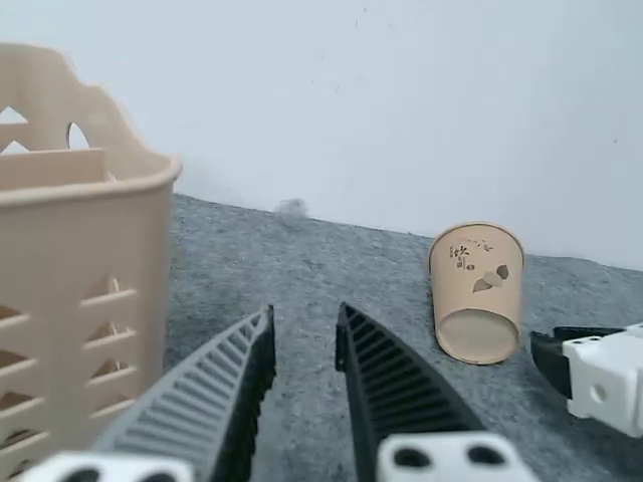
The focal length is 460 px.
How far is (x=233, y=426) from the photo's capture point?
3.35 inches

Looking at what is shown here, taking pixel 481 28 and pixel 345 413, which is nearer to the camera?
pixel 345 413

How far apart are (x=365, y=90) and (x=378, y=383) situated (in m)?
0.297

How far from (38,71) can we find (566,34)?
335mm

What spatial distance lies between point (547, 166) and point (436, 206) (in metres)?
0.091

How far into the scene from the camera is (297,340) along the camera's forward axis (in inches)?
9.77

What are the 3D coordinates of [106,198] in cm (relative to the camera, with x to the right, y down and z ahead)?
(-4.8, -0.9, 10.8)

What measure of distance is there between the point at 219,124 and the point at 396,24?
153mm

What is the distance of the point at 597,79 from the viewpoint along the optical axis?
1.109ft

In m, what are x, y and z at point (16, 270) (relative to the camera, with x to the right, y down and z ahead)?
(-0.068, 0.008, 0.106)

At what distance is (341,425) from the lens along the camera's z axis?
8.46 inches

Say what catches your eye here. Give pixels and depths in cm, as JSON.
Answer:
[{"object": "bare white wall", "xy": [401, 100], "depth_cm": 35.4}]

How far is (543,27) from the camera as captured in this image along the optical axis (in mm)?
328

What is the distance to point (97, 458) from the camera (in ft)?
0.237

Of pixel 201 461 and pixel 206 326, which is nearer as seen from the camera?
pixel 201 461

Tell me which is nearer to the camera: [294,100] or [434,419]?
[434,419]

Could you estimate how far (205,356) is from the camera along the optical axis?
10.4cm

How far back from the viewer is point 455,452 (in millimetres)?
73
